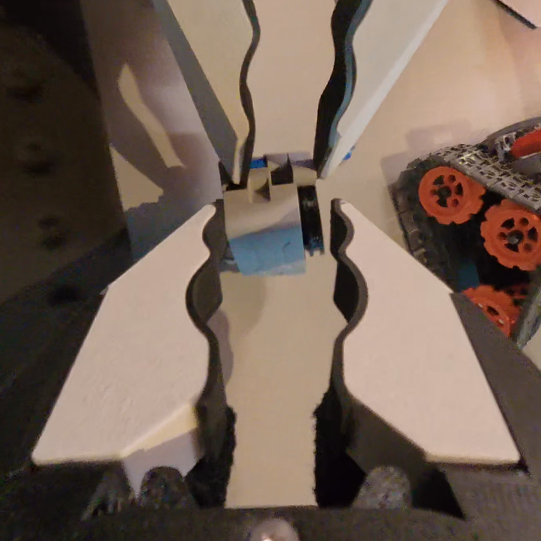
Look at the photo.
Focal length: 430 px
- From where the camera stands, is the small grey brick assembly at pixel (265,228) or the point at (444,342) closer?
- Between the small grey brick assembly at pixel (265,228) and the point at (444,342), the one that comes first in depth is the point at (444,342).
